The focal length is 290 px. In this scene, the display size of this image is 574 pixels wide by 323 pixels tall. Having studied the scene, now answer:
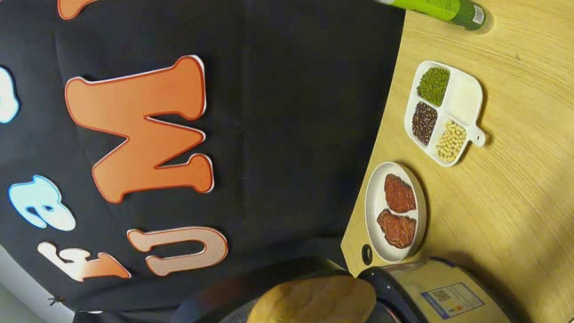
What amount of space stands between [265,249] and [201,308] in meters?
0.656

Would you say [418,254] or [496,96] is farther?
[418,254]

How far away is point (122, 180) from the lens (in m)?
0.595

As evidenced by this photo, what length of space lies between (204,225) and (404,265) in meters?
0.584

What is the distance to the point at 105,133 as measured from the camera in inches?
20.62

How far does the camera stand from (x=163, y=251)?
0.734 metres

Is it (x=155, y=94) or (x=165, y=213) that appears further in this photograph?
(x=165, y=213)

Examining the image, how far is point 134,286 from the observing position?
2.469ft

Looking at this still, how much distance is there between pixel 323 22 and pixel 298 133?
0.916 ft

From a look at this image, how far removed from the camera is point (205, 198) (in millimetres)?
686

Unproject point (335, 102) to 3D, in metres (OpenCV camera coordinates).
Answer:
(0.100, -0.143, 0.585)

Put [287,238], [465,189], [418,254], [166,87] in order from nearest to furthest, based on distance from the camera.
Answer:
[465,189], [418,254], [166,87], [287,238]

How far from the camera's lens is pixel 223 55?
19.38 inches

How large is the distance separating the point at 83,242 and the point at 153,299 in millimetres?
342

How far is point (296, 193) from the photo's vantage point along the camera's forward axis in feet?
2.396

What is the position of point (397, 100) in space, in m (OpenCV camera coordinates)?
(0.207, -0.142, 0.508)

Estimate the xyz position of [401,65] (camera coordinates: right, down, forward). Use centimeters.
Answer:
(21.1, -21.7, 48.3)

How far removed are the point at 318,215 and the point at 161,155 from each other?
0.464 m

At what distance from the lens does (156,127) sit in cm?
54.8

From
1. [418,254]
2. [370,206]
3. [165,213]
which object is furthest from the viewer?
[165,213]

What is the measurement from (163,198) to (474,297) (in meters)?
0.670

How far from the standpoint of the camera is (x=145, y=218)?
2.200 feet

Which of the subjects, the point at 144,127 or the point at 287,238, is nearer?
the point at 144,127
